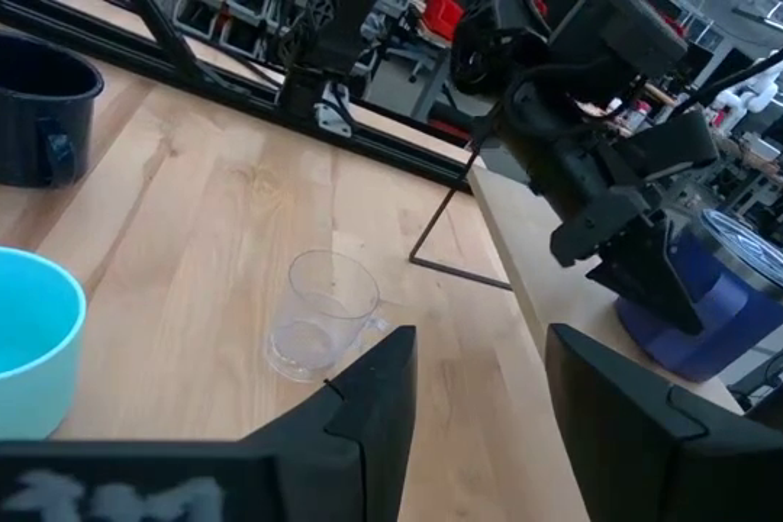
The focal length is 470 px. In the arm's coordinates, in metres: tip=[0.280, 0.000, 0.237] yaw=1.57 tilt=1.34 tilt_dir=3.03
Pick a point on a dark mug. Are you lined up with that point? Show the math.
Dark mug: at (25, 113)
Where the gripper would land if it went straight down: below the picture
Error right in the picture: about -0.269 m
Error up in the picture: about 0.264 m
Picture right, in the arm's axes = (cos(yaw), sin(yaw)) = (cos(1.57), sin(1.57)) = (0.001, 1.000)
Picture up, in the arm's axes = (-sin(yaw), cos(yaw)) = (-1.000, 0.001)
Move = error right * picture right + error up * picture up = -0.269 * (0.001, 1.000) + 0.264 * (-1.000, 0.001) = (-0.264, -0.269) m
Goal = tip + move = (0.280, 0.000) + (-0.264, -0.269) = (0.016, -0.269) m
Distance to move = sqrt((-0.264)^2 + (-0.269)^2) = 0.377 m
Lined up (within 0.02 m)? 0.377 >= 0.02, so no
